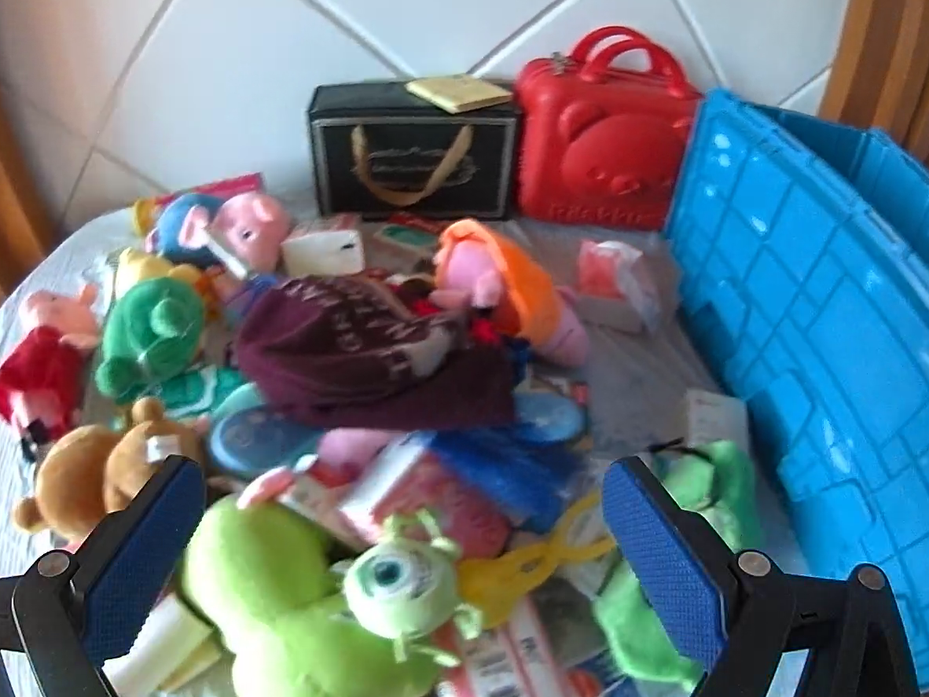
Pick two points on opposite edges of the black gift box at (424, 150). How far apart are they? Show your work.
Physical span: about 27.9 cm
Edges: (310, 150), (518, 150)
Span in pixels = 518 - 310 = 208 px
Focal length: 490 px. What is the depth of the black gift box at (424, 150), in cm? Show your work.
Distance = focal length * physical span / span in pixels = 490 * 27.9 / 208 = 65.7 cm
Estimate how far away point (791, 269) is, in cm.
31.1
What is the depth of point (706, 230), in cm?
42.4
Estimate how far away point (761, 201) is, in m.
0.336
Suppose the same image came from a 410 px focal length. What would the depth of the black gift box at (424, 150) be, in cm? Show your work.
Distance = focal length * physical span / span in pixels = 410 * 27.9 / 208 = 55.0 cm
